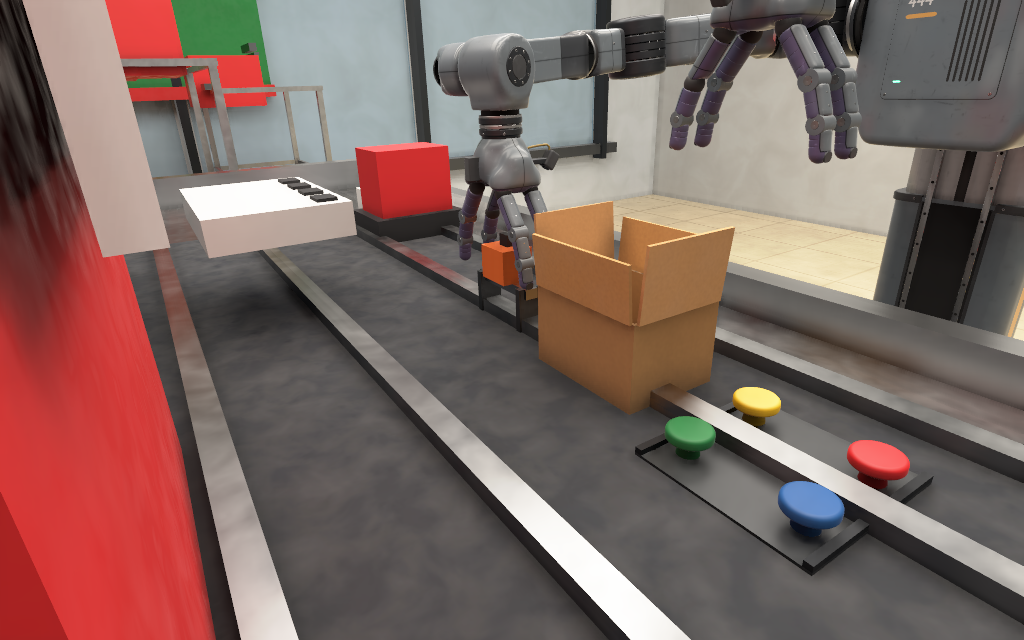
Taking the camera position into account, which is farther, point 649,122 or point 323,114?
point 649,122

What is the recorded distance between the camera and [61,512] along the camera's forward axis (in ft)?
0.37

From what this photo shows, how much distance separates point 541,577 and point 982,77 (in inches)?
37.62

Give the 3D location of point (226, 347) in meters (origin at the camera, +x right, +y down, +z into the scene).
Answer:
(-0.407, 0.039, 0.814)

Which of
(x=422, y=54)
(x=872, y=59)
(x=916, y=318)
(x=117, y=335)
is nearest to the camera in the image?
(x=117, y=335)

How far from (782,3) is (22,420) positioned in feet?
2.05

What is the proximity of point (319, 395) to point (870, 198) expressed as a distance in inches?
207.90

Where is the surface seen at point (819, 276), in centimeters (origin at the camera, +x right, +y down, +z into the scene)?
(206.1, -29.2, 382.4)

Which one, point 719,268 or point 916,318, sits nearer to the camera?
point 719,268

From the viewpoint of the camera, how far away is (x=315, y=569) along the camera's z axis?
0.43 m

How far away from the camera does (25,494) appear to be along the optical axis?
0.10 metres

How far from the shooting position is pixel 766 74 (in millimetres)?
5239

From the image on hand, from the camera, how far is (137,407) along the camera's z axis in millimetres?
291

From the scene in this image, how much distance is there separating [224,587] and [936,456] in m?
0.62

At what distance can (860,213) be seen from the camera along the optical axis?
482.6cm

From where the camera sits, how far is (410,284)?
1.05 m

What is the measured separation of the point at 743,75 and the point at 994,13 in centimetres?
522.4

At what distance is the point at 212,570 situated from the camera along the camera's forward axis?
43.4 cm

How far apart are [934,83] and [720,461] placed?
76.2 cm

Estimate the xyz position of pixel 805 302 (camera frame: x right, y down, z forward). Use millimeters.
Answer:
(421, -25, 819)

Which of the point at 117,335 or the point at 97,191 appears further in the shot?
the point at 117,335

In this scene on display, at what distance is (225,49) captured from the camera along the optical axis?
3916mm

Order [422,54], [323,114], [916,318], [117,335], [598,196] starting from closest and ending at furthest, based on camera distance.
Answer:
[117,335] < [916,318] < [323,114] < [422,54] < [598,196]
